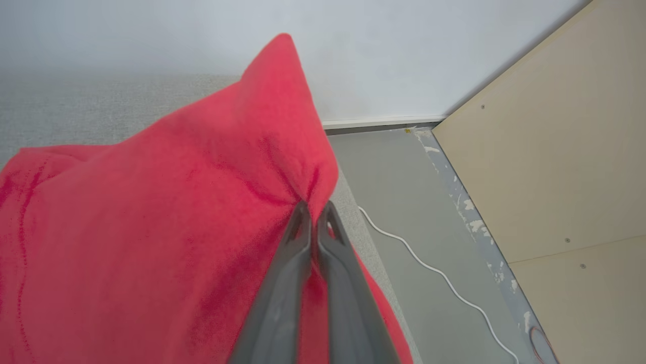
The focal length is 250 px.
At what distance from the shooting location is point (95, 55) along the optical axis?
323mm

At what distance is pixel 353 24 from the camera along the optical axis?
1.408ft

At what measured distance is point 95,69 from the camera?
1.108ft

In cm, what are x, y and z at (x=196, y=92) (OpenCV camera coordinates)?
(-15.1, -12.8, 29.1)

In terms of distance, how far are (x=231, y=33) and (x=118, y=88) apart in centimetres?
19.9

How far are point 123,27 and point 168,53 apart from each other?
61 mm

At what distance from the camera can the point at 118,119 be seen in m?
0.230

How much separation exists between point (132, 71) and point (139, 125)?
204mm

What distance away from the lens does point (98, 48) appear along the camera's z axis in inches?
12.52

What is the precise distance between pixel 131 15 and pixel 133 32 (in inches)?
0.89

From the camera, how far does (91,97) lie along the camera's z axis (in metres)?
0.229

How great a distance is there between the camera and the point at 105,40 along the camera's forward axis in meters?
0.314

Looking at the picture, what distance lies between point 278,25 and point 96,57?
263 mm

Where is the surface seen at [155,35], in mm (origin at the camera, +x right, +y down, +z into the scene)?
(-234, -230, 333)

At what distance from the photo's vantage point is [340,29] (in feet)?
1.407

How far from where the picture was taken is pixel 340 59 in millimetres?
487

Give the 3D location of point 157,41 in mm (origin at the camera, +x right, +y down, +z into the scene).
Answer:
(-235, -225, 341)
